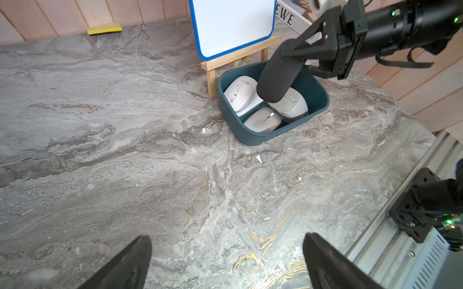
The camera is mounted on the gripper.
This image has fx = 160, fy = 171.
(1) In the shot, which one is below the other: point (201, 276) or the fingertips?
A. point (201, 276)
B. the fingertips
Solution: A.
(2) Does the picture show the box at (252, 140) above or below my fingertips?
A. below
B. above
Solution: B.
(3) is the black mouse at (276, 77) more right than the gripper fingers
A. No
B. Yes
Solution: B.
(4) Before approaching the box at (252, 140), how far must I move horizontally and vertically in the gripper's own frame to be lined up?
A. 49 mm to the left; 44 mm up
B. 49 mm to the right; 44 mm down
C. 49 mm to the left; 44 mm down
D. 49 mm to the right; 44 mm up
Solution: B.
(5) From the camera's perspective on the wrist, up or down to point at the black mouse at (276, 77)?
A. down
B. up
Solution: B.
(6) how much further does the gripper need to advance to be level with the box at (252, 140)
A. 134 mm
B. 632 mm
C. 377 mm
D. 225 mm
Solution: D.
